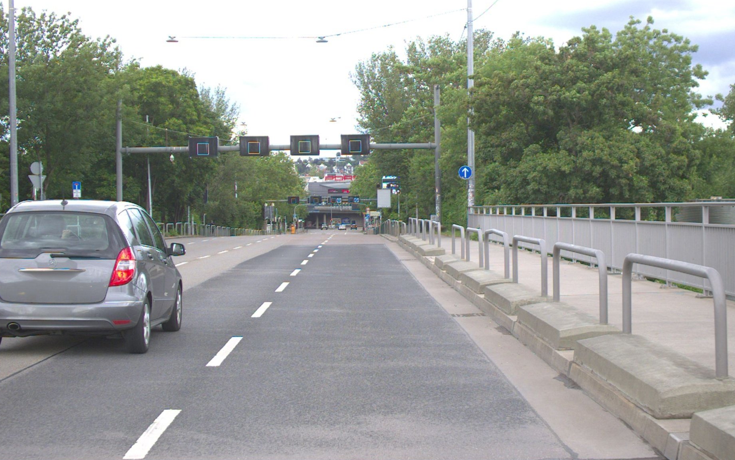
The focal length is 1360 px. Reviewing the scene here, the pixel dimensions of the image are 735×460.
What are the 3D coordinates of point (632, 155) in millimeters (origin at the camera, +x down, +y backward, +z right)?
(-2668, -49021, 9523)

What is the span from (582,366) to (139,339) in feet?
13.8

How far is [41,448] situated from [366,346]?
22.0ft

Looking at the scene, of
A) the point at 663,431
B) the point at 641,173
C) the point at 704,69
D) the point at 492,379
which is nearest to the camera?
the point at 663,431

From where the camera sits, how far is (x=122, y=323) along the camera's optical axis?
12795mm

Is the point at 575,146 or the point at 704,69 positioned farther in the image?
the point at 704,69

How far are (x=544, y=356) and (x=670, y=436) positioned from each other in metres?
5.58

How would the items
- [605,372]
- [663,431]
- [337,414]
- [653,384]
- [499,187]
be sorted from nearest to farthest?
1. [663,431]
2. [653,384]
3. [337,414]
4. [605,372]
5. [499,187]

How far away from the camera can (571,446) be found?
875cm

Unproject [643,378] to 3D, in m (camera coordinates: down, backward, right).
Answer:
(1.04, -9.62, 1.95)

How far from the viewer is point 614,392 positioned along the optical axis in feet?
33.9

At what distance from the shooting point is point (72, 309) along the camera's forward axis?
12.8m

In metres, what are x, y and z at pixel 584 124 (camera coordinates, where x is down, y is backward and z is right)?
(-4.02, -52.76, 8.39)

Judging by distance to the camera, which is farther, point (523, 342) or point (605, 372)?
point (523, 342)

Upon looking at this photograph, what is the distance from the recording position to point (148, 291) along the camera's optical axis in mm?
13199

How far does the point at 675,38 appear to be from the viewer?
73743mm

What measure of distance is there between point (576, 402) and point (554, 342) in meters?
3.06

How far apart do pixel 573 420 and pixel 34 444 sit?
3740 mm

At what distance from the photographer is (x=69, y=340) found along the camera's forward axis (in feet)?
42.3

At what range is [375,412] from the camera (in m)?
10.2

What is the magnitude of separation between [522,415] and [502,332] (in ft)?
22.4

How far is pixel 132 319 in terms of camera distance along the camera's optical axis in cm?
1293

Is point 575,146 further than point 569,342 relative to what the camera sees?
Yes
